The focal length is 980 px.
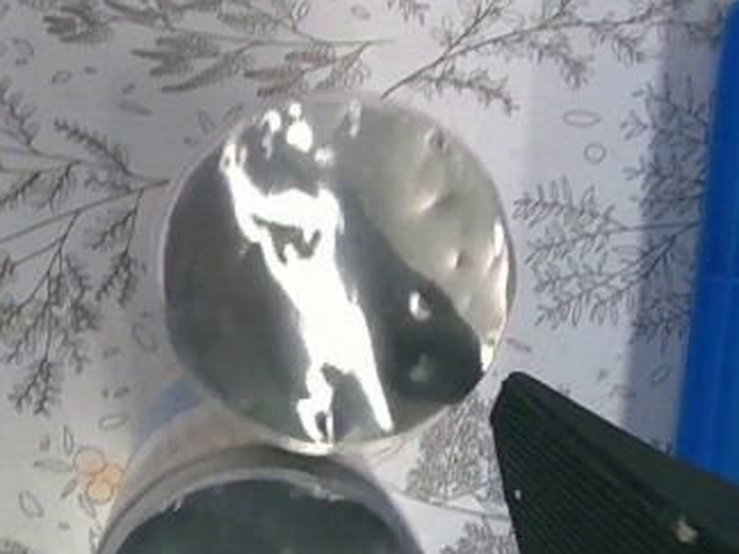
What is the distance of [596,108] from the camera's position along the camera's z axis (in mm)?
313

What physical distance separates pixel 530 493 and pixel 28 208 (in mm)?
202

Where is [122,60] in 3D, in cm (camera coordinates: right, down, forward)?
(-7.5, -6.5, 28.8)

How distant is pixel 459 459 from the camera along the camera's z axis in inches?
12.31

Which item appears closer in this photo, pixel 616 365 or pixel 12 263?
pixel 12 263

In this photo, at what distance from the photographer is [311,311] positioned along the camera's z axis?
0.151 meters

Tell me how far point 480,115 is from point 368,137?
6.39 inches

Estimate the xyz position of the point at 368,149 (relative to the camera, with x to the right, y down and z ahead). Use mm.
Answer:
(-1, -20, 151)

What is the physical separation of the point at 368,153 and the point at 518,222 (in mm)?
166

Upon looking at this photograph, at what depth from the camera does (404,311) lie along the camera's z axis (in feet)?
0.503

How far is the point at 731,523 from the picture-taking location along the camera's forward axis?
0.307 feet

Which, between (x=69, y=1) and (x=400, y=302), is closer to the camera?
(x=400, y=302)

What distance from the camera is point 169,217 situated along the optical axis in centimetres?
14.7

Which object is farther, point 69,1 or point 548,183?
point 548,183

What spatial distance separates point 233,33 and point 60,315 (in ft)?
0.330

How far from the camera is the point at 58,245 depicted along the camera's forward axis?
0.944 feet

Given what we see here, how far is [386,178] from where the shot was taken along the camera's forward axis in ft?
0.497

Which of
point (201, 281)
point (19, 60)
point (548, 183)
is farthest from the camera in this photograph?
point (548, 183)

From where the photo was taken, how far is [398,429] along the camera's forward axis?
0.509 feet

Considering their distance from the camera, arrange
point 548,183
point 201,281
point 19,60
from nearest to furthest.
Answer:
point 201,281 → point 19,60 → point 548,183

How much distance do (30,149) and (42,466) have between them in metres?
0.097

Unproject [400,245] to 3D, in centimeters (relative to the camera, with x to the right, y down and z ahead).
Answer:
(0.4, -0.5, 15.2)

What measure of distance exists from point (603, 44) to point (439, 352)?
7.39 inches
